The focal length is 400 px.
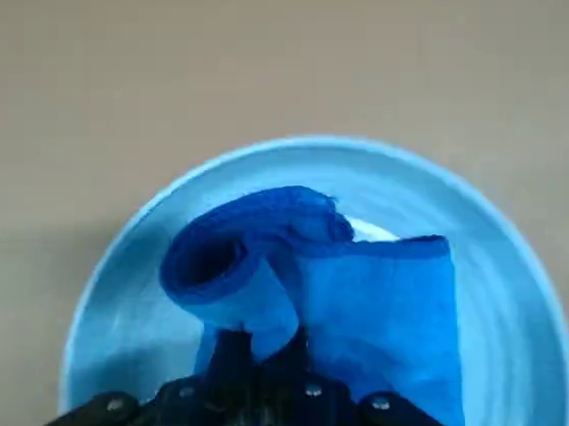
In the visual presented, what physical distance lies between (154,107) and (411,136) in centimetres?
11.9

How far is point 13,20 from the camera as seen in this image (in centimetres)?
18.8

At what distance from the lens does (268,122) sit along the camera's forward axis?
183 millimetres

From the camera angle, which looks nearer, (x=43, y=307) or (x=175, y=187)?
(x=175, y=187)

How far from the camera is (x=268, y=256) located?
135 mm

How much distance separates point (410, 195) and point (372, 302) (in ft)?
0.177

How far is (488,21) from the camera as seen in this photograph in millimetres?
183

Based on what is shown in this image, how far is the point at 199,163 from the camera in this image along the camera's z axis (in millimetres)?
182

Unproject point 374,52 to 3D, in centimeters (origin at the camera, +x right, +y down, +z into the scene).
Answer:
(4.2, -7.4, 18.4)

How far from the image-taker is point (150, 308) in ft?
0.555

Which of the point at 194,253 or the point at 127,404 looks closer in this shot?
the point at 127,404

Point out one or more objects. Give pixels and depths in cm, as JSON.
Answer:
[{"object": "plastic plate", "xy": [489, 240], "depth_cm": 15.5}]

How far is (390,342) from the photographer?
0.129 meters

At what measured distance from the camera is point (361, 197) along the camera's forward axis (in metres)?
0.169

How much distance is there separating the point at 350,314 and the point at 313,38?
0.128 meters

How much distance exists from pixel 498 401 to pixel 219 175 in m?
0.150

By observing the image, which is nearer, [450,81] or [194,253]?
[194,253]

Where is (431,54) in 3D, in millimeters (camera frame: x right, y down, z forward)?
(68, -74, 183)
